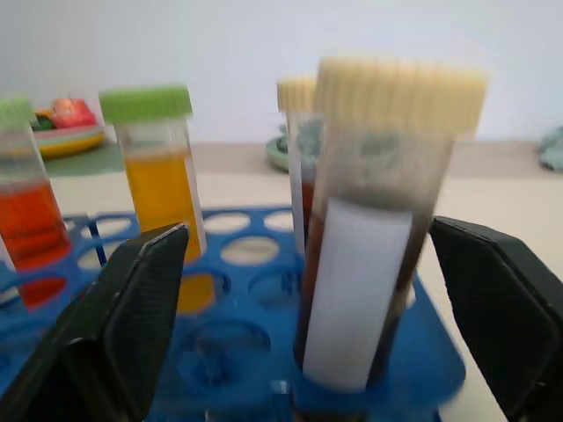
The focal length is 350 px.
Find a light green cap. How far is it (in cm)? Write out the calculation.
Location: (139, 105)
Endpoints: (102, 107), (189, 101)
Apparent size = sqrt((189 - 102)**2 + (107 - 101)**2) = 87 px
Real size ~ 3.3 cm
Depth = focal length * real size / apparent size = 350 * 3.3 / 87 = 13.3 cm
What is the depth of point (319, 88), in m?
0.077
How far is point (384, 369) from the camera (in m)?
0.093
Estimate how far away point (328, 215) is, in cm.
8.3
